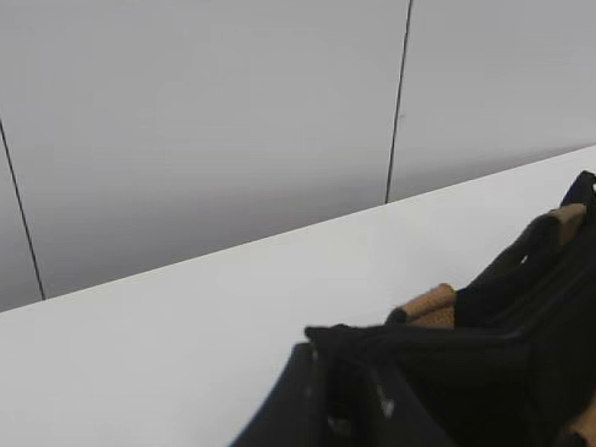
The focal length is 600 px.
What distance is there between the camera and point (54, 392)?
43.2 cm

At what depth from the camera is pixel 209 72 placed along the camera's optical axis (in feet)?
1.823

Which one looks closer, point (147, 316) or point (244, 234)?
point (147, 316)

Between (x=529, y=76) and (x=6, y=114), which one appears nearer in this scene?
(x=6, y=114)

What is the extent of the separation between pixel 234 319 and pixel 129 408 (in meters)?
0.115

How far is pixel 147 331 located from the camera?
48.8 cm

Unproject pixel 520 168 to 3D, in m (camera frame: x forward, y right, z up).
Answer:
(0.739, 0.278, 0.069)

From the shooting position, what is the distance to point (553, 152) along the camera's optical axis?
32.30 inches

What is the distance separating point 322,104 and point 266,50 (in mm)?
88

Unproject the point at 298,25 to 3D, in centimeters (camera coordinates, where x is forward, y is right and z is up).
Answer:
(56.8, 0.0, 18.6)

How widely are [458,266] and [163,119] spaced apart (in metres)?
0.308

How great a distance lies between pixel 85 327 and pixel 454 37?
18.57 inches

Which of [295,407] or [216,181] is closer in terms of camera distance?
[295,407]

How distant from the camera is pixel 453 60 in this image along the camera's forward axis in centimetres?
66.6

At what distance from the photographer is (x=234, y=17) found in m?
0.540

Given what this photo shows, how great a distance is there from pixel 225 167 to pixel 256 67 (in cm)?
10.4

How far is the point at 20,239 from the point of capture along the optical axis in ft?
1.829

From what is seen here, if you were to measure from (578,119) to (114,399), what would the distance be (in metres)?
0.690

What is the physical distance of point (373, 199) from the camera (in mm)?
722

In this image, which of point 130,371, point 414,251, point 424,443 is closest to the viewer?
point 424,443

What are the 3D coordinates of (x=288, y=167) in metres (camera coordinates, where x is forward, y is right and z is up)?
(0.645, -0.010, 0.060)

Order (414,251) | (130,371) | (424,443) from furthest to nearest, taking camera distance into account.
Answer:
(414,251), (130,371), (424,443)

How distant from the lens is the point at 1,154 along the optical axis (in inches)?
20.29
